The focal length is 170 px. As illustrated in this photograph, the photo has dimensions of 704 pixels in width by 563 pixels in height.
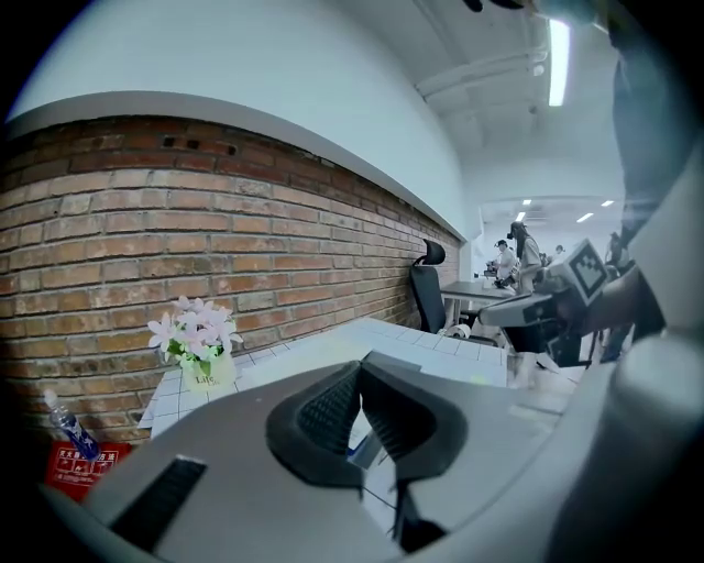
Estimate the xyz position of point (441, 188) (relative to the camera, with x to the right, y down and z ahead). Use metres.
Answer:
(0.783, -0.834, 1.280)

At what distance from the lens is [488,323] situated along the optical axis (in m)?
0.192

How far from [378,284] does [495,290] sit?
146.5 centimetres

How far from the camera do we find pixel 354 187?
0.729 m

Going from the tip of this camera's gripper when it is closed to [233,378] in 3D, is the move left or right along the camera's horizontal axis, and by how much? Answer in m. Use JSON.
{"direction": "left", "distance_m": 0.291}

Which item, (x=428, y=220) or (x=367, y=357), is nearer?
(x=367, y=357)

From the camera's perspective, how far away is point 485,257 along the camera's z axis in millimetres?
3520

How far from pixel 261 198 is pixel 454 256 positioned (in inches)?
96.59

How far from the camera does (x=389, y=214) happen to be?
37.10 inches

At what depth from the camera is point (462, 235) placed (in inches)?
77.28

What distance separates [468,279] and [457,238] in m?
0.707

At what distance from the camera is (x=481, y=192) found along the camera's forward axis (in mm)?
2105

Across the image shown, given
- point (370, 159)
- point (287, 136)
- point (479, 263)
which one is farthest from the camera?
point (479, 263)

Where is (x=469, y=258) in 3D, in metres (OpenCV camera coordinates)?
(1.840, -0.359, 2.350)

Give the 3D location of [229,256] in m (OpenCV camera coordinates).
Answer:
(-0.356, -0.070, 0.406)

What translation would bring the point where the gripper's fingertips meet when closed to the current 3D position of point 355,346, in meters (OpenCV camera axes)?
(-0.004, 0.105, 0.273)

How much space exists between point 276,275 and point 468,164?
10.917 ft

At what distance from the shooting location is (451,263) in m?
2.031

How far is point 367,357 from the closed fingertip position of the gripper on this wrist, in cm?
30.3

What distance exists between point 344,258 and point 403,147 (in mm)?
749

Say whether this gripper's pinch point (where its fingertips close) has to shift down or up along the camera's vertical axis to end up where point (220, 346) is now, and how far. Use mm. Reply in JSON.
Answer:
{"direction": "down", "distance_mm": 76}

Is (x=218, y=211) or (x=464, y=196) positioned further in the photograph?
(x=464, y=196)

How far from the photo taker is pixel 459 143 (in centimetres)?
196.3

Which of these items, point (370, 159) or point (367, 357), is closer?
point (367, 357)

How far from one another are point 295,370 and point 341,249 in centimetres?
52.1

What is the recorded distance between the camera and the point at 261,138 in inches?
16.23

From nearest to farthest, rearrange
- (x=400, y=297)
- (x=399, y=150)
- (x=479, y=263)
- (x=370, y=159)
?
(x=370, y=159) < (x=399, y=150) < (x=400, y=297) < (x=479, y=263)
